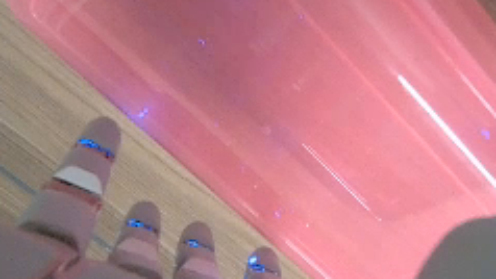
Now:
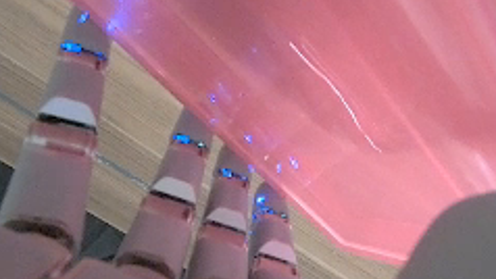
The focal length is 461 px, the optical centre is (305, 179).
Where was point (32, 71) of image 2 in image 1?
[27, 138]
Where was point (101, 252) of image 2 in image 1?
out of view
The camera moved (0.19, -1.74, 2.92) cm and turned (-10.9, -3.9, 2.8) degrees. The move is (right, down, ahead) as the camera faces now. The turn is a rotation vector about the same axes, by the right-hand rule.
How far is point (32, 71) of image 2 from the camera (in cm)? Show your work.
In image 1: (27, 138)
Lens distortion: small, but non-square pixels can throw off triangulation
Estimated depth: about 35.0 cm
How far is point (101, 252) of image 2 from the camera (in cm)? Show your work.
In image 1: out of view, so can't triangulate
Estimated depth: about 72.5 cm
